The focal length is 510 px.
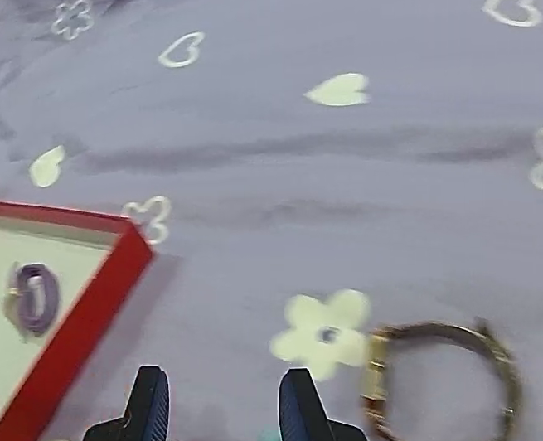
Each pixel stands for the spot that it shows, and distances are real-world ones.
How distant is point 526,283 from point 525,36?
0.584 ft

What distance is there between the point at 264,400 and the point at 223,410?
18 mm

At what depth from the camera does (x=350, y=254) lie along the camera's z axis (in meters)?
0.23

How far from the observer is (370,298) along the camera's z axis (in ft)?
0.71

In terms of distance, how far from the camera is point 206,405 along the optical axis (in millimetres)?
209

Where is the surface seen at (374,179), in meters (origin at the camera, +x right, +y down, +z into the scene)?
(0.052, -0.021, 0.253)

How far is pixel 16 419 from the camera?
20.5cm

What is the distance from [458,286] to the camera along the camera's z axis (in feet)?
0.68

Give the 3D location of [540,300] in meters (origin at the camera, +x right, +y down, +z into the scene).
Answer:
(0.112, 0.031, 0.189)

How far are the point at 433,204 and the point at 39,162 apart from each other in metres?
0.32

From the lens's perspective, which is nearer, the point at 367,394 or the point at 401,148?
the point at 367,394

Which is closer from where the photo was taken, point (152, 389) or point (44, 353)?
point (152, 389)

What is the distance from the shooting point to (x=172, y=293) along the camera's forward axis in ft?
0.84

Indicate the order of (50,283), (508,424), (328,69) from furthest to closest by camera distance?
(328,69)
(50,283)
(508,424)

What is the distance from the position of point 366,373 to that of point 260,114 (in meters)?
0.18

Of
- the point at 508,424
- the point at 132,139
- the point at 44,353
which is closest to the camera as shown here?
the point at 508,424

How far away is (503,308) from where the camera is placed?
0.19 metres

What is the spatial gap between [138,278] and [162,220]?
4.2 centimetres

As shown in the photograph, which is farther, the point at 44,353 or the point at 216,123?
the point at 216,123

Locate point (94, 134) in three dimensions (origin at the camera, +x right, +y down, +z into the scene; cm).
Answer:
(-13.6, -6.8, 37.5)

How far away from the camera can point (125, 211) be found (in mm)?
316

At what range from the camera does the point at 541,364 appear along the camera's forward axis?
0.17 metres

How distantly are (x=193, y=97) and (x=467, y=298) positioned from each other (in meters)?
0.23
